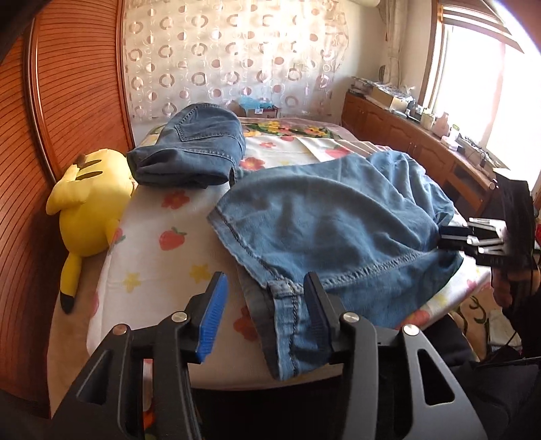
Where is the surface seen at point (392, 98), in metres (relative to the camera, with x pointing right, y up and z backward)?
(1.114, 1.131, -1.323)

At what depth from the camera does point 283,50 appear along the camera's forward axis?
4.845 feet

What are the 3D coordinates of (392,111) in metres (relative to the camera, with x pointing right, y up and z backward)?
(1.111, 1.018, -1.371)

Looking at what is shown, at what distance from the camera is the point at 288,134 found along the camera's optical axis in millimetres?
1215

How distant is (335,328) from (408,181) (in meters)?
0.427

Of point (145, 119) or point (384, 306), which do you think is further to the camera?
point (145, 119)

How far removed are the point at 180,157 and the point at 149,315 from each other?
0.193 metres

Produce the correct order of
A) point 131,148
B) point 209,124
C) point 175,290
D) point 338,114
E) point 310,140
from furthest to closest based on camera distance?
point 338,114, point 131,148, point 310,140, point 209,124, point 175,290

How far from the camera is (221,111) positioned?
15.33 inches

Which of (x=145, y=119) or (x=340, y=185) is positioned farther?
(x=145, y=119)

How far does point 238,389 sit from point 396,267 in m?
0.184

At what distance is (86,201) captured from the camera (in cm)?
34.6

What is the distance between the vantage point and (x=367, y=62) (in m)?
1.571

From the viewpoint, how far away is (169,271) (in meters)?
0.204

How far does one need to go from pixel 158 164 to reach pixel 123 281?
15.4cm

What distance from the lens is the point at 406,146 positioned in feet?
4.260

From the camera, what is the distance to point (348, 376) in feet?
0.157
